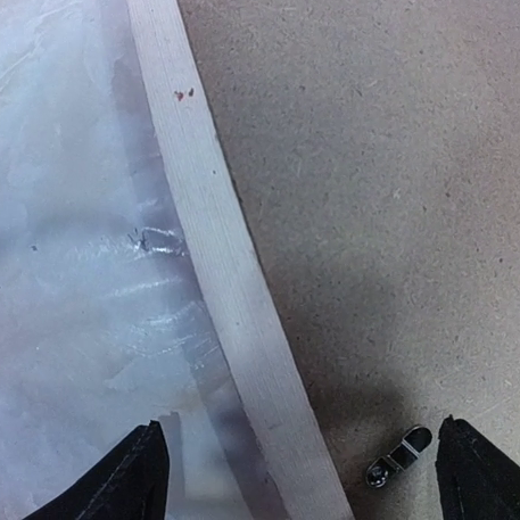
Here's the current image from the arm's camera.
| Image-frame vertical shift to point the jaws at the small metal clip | down |
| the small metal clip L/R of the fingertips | right |
